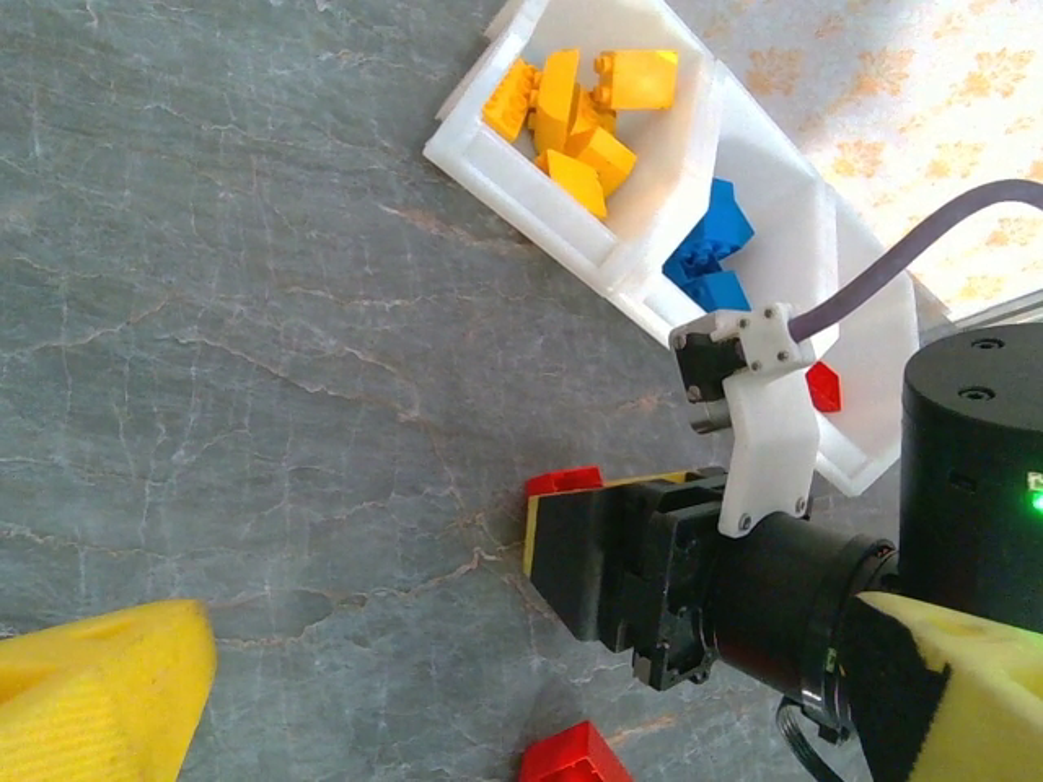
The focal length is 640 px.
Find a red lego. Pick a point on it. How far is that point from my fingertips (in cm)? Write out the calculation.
Where the fingertips would meet: pixel (521, 629), depth ≈ 9.4 cm
Red lego: pixel (580, 473), depth ≈ 29.1 cm
Ahead = object depth - fingertip depth = 29.1 - 9.4 = 19.7 cm
Right of the fingertips ≈ 2.9 cm
Down from the fingertips ≈ 0.2 cm
Total distance = √(ahead² + right² + down²) = √(19.7² + 2.9² + 0.2²) = 19.9 cm
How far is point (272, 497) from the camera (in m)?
0.233
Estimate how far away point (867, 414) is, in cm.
45.3
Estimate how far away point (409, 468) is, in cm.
27.0
